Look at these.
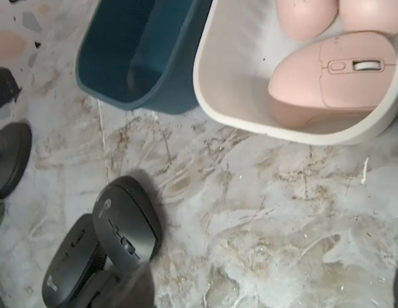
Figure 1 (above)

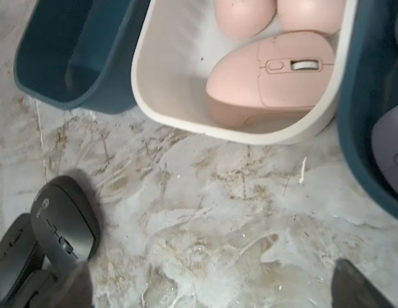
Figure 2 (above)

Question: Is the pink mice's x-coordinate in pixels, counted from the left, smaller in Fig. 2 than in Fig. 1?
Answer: yes

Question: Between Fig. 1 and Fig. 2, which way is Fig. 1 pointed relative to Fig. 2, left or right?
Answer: left

